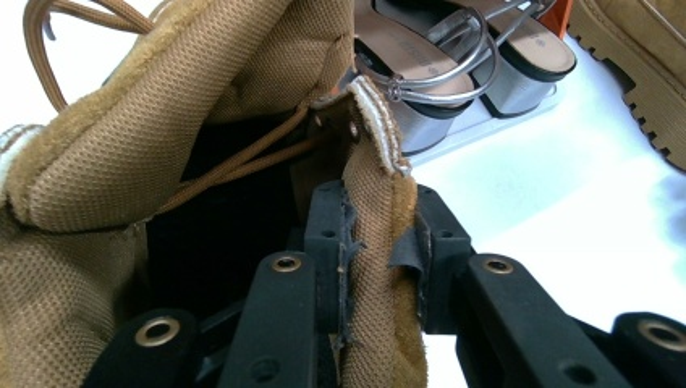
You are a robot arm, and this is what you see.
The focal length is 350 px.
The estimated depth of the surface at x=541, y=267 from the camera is 10.1 inches.
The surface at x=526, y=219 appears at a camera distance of 10.7 inches.
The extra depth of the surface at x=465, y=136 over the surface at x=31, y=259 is 8.3 inches.
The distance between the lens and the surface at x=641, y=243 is 11.4 inches.
